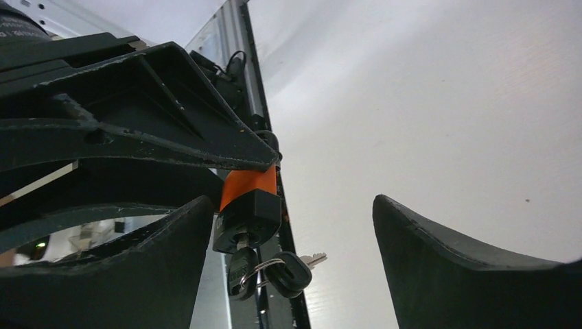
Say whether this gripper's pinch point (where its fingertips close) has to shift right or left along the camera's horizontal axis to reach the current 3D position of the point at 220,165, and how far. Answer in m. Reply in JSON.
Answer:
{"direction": "left", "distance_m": 0.034}

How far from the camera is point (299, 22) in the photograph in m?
0.520

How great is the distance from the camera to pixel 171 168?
0.178 meters

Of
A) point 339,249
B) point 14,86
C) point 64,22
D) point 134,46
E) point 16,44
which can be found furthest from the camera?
point 64,22

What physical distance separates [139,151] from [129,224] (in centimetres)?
73.9

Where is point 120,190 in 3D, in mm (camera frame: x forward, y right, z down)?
(155, -92, 14)

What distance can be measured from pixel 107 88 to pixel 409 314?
5.87 inches

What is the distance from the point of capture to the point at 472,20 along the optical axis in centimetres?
32.7

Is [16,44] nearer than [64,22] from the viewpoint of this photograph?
Yes

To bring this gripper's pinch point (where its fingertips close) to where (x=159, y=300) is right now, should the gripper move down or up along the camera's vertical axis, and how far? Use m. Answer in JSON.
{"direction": "down", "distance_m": 0.024}

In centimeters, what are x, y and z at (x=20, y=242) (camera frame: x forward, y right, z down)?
(13.4, -12.5, 3.6)

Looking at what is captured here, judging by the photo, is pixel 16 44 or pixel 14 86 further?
pixel 16 44

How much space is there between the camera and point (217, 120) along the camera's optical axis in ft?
0.500

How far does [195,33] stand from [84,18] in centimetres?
24.3

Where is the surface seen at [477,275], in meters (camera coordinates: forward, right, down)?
(0.063, 0.040, 0.024)

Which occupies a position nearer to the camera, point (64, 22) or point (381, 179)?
point (381, 179)

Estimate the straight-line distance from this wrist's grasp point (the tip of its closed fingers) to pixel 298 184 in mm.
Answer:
283

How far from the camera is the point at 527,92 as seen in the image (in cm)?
27.8

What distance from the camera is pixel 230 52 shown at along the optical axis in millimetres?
637

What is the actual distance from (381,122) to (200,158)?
0.931 ft

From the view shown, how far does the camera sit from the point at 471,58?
317 millimetres

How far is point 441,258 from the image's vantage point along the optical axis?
3.11 inches

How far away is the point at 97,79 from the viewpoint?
118mm

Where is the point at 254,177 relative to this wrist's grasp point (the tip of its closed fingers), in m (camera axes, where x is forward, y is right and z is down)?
(0.002, -0.019, -0.011)

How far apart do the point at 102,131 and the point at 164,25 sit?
29.77 inches

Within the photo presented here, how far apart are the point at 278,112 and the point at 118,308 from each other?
447 millimetres

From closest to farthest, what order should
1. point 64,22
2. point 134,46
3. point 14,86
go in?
point 14,86, point 134,46, point 64,22
